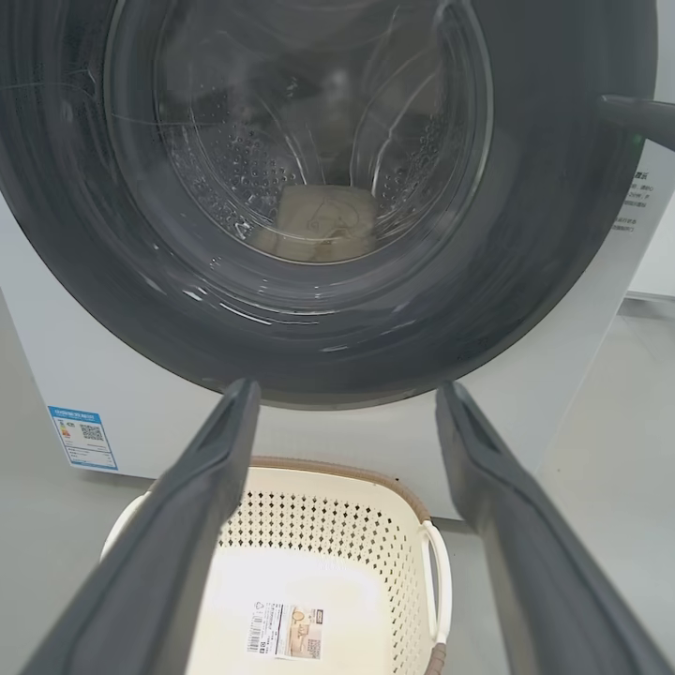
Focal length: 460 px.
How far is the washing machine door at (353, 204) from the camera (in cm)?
33.4
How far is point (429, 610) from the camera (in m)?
0.39
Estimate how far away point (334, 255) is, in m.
0.46
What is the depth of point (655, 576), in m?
0.57
